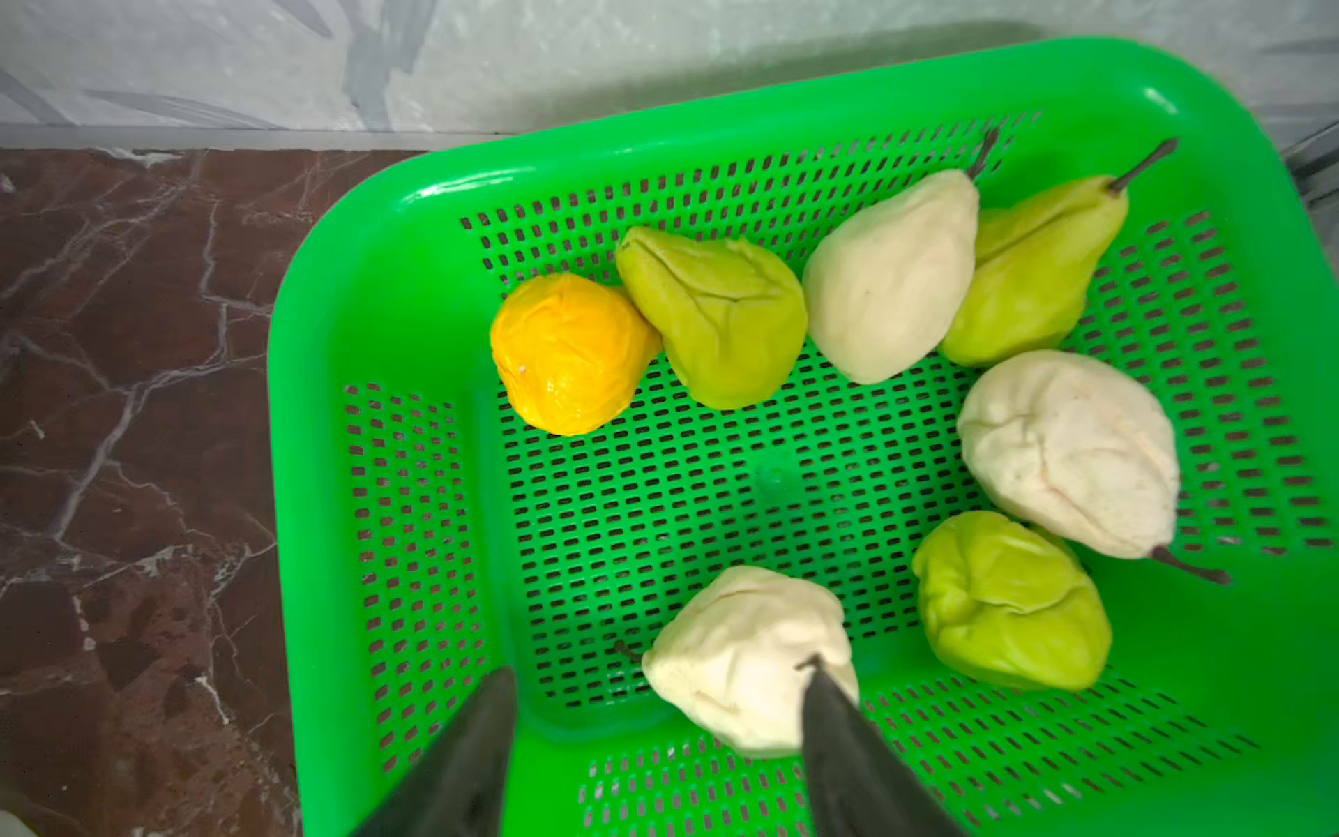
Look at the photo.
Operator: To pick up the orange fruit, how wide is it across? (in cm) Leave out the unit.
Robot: 6.6
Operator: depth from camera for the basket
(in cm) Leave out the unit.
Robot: 23.2
